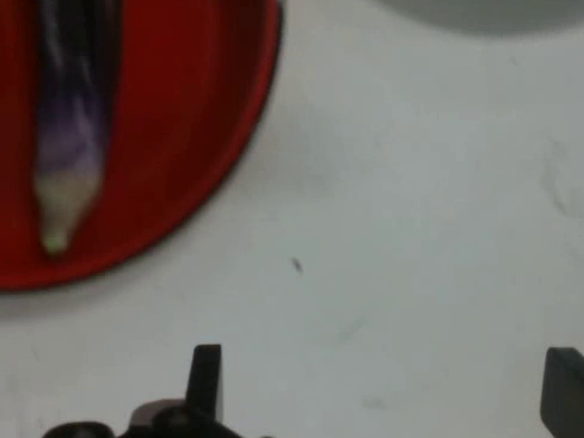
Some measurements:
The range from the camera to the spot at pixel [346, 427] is 13.4 inches.
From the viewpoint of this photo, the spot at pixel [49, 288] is 13.2 inches away.
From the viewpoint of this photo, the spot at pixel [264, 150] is 13.5 inches away.
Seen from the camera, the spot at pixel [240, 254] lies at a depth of 13.4 inches.
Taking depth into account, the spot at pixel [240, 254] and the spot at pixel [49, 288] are 3.6 inches apart.
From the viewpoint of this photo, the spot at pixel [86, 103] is 12.6 inches away.
